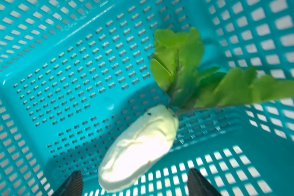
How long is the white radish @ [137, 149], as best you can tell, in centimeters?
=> 11.0 cm or so.
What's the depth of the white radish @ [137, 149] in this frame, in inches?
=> Approximately 5.9 in.
